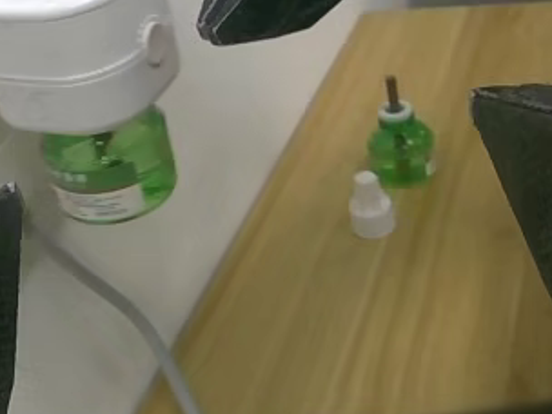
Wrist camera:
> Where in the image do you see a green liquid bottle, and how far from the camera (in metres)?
(108, 164), 0.219 m
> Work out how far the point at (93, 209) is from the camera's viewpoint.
Around 0.231 m.
